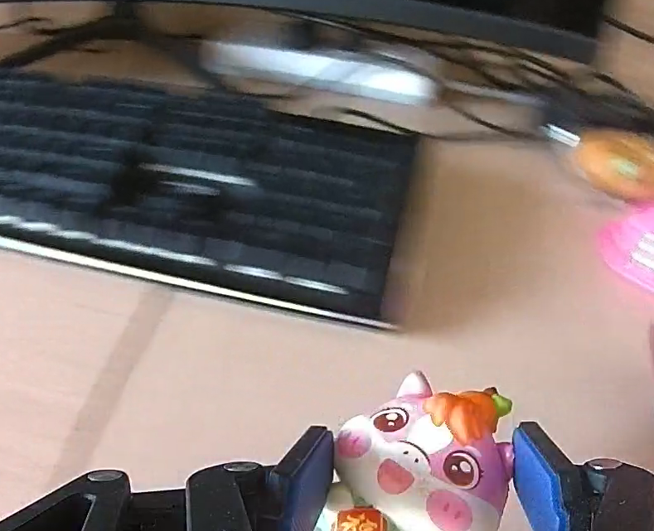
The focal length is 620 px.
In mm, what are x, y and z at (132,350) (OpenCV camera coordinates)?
(-88, 37, 267)

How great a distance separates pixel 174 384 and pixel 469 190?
0.762 feet

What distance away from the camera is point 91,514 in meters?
0.082

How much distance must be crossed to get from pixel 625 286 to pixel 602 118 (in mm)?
170

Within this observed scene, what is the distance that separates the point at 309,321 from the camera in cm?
29.0

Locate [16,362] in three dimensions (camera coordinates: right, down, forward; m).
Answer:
(-0.142, 0.042, 0.254)

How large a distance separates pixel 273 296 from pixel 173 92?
0.156m

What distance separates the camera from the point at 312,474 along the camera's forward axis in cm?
11.3

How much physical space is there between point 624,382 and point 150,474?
22.2 centimetres

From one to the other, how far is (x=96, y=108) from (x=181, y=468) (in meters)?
0.221

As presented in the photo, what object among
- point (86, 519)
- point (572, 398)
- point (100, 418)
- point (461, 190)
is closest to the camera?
point (86, 519)

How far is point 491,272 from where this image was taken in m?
0.334

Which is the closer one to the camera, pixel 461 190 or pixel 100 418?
pixel 100 418

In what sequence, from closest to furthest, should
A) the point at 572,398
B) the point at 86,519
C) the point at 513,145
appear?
the point at 86,519, the point at 572,398, the point at 513,145

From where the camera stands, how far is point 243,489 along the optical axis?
0.329 ft

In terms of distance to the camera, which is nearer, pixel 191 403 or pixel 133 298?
pixel 191 403

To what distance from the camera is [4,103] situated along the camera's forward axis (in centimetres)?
35.0

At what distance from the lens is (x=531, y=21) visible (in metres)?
0.357

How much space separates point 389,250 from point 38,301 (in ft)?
0.571

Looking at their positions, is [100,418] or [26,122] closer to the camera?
[100,418]

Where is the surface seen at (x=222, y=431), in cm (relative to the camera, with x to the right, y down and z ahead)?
(-4.3, 6.6, 24.1)

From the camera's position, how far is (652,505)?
7.8cm

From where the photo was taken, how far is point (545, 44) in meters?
0.362
